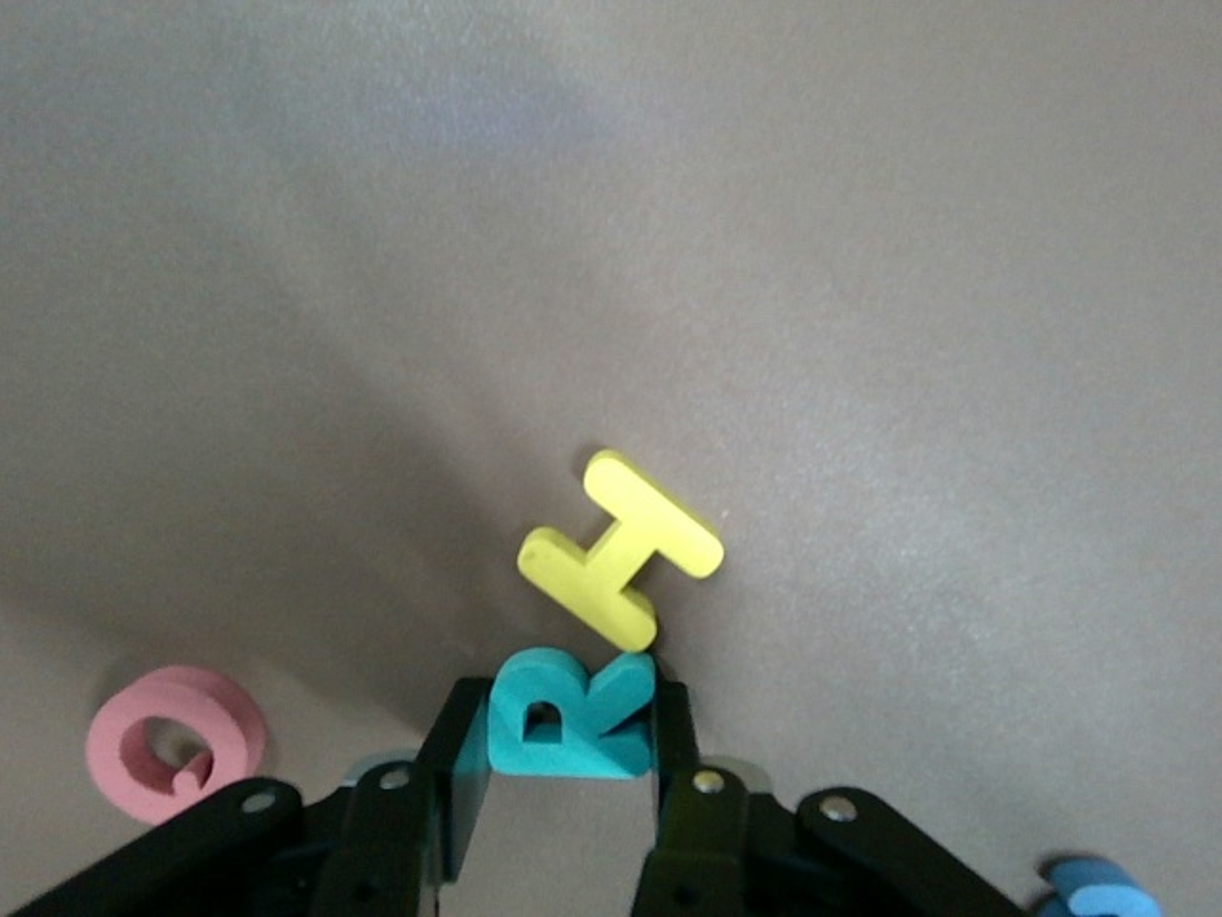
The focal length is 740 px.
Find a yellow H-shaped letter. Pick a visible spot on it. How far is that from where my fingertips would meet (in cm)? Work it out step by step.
Where the fingertips would meet: at (570, 746), depth: about 16.4 cm
Yellow H-shaped letter: at (587, 583), depth: about 14.4 cm
Ahead = object depth - fingertip depth = 14.4 - 16.4 = -2.0 cm
Right of the fingertips: about 0.5 cm
Down from the fingertips: about -4.0 cm
Straight-line distance = sqrt(ahead^2 + right^2 + down^2) = sqrt((-2.0)^2 + 0.5^2 + (-4.0)^2) = 4.5 cm
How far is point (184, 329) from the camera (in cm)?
14.0
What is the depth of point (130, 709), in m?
0.15
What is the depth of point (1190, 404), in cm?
14.9
